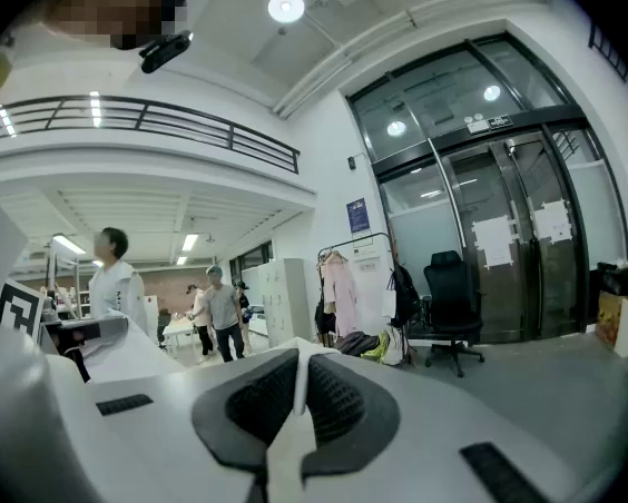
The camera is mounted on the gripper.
| pixel 170,259 depth from viewpoint (feet) | 13.1 |
| depth reading for pixel 323,232 (feet) | 9.4 |
| closer to viewer the rack at 359,239 vs pixel 233,216 | rack at 359,239 |
| more distant: pixel 330,203 or pixel 199,165 | pixel 330,203 |
| range to pixel 261,218 (feet) | 12.3 |
| pixel 398,252 depth (from camera) (feet) | 7.9 |
